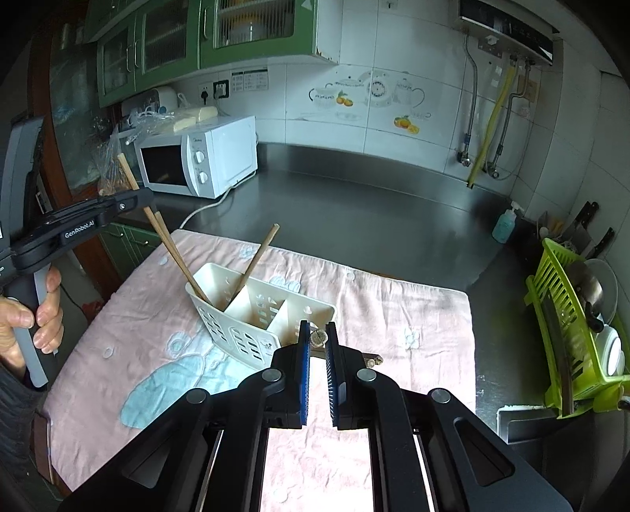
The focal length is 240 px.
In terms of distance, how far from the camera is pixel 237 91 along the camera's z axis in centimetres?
79.9

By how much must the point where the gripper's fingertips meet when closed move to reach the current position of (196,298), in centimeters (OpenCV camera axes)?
(-15.1, 0.2, 15.3)

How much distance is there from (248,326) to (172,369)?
0.214 m

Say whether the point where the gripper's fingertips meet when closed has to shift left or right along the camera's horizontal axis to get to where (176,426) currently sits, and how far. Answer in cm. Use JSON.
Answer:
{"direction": "left", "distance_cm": 4.3}

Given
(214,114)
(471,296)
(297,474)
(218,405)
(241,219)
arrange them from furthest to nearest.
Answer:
1. (214,114)
2. (241,219)
3. (471,296)
4. (297,474)
5. (218,405)

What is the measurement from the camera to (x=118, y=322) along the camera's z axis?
0.386 meters

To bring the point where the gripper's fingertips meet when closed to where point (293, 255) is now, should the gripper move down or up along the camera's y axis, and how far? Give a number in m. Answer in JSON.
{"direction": "up", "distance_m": 0.067}

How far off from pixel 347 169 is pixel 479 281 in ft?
2.128

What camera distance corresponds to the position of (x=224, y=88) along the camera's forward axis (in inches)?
31.25

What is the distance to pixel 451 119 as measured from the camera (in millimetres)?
658

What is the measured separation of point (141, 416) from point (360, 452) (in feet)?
1.149

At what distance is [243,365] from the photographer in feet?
1.184

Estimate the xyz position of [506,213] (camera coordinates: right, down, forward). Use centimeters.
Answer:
(69.6, -19.8, 65.6)

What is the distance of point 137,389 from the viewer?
0.973ft

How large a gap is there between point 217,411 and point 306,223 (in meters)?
0.644

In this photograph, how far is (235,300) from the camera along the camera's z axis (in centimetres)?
31.3

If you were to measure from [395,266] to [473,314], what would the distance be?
0.226 metres

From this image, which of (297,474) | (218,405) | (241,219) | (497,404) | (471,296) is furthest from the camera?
(241,219)

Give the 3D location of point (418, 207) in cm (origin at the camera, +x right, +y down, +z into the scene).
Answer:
(38.7, -22.5, 81.9)

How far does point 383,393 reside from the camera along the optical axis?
0.223 ft

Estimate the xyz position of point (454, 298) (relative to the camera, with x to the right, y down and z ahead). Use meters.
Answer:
(0.314, 0.067, 0.475)

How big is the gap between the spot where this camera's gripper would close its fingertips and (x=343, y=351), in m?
0.034

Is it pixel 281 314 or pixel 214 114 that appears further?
pixel 214 114

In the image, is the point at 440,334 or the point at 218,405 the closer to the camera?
the point at 218,405

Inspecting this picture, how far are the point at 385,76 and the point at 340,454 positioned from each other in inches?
40.76

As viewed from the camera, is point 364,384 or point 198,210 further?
point 198,210

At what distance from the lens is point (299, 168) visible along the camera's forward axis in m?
0.968
